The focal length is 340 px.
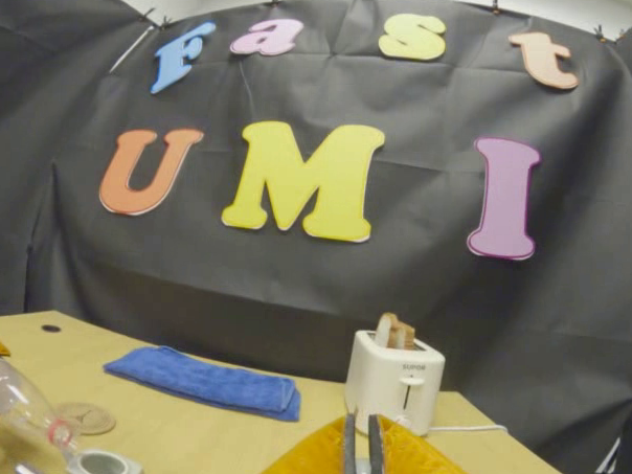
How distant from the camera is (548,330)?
57.6 centimetres

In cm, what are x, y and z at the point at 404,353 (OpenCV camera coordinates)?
(12.9, 19.6, 46.5)

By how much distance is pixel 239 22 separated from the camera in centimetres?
95.3

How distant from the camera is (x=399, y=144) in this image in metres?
0.751

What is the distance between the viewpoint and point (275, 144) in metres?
0.807

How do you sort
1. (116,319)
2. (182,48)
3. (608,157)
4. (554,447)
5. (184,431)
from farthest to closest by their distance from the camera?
(182,48) > (116,319) > (608,157) > (554,447) > (184,431)

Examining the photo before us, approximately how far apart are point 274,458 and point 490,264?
59.4 cm

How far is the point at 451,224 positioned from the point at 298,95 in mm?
538

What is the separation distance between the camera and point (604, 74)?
2.007 ft

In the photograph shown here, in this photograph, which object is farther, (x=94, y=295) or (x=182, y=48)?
(x=182, y=48)

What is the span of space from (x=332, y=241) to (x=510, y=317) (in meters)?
0.439

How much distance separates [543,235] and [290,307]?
590mm

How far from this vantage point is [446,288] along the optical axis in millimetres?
672

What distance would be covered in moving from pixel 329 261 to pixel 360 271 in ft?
0.238

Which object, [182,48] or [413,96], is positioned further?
[182,48]

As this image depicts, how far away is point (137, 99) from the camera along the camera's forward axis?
0.934m

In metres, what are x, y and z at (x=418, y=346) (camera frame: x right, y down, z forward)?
(0.181, 0.224, 0.560)

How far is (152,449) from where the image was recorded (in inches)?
12.06

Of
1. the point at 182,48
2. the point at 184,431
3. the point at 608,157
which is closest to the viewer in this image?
the point at 184,431

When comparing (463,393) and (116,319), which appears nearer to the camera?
(463,393)

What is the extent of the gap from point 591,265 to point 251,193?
806 millimetres

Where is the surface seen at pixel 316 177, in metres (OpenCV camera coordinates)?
(-0.001, -0.156, 0.771)

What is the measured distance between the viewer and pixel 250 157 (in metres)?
0.811
